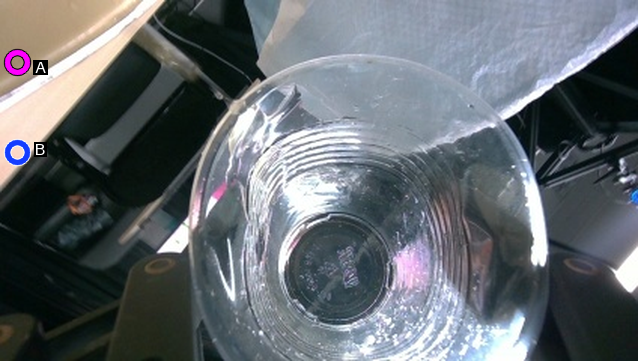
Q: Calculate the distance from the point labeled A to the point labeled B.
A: approx. 123mm
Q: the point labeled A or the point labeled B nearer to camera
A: the point labeled A
